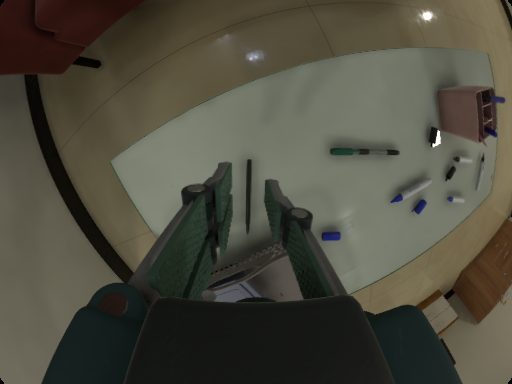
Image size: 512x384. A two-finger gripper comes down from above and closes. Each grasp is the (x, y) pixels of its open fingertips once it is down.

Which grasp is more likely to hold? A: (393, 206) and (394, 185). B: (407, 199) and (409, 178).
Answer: B

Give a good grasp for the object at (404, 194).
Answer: [[408, 178], [410, 197]]

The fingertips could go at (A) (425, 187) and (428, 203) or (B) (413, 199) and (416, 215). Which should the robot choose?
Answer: B

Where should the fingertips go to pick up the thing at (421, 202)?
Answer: [[409, 215], [424, 194]]

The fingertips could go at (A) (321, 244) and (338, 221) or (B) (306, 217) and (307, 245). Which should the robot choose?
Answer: A

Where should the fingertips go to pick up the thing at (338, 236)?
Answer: [[315, 231], [343, 233]]

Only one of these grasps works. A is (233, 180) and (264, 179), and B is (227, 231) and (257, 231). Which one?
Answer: A

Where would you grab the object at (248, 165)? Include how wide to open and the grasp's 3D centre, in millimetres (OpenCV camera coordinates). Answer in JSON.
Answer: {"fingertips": [[239, 197], [257, 197]], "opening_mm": 29, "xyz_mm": [-12, 9, 295]}

